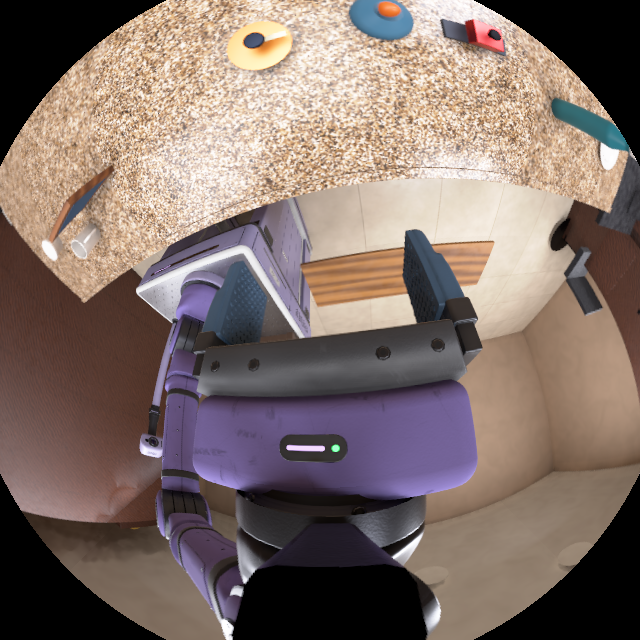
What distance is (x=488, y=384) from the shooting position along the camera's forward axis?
2932 millimetres

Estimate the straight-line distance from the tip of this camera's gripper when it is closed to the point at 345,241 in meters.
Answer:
1.63

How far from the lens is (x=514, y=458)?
204.7 centimetres

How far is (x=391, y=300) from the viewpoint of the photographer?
2.30 meters

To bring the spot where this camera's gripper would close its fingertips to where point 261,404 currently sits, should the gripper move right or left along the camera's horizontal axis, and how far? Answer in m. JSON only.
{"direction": "left", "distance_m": 0.022}

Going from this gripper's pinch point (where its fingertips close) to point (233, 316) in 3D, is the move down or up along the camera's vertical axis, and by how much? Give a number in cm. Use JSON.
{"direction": "down", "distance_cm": 3.1}

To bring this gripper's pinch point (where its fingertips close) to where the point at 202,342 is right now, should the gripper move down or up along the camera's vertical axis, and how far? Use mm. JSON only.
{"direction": "down", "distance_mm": 43}

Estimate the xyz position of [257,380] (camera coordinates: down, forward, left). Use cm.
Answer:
(2.0, 6.7, 2.1)

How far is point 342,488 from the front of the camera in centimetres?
4.3

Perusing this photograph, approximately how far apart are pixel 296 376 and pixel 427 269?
2.78 inches

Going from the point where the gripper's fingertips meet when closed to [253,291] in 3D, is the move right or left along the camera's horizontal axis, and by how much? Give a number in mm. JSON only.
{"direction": "left", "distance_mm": 46}

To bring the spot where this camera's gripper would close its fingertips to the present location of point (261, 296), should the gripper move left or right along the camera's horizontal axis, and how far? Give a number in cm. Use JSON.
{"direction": "left", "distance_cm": 4.4}

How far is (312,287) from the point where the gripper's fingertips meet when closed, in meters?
0.58

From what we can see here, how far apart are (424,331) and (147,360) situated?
2583mm

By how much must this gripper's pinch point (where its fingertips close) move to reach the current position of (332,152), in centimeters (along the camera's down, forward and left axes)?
(-32.4, 23.0, -2.3)

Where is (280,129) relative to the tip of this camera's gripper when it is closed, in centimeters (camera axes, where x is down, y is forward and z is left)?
(-35.3, 17.9, 8.4)

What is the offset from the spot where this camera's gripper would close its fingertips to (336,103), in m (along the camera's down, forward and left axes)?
(-0.386, 0.133, -0.028)

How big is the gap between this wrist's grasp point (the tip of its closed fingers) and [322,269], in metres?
0.52

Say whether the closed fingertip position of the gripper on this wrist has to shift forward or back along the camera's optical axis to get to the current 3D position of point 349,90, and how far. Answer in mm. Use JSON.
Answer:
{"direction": "forward", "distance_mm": 106}

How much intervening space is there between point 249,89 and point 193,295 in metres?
0.55
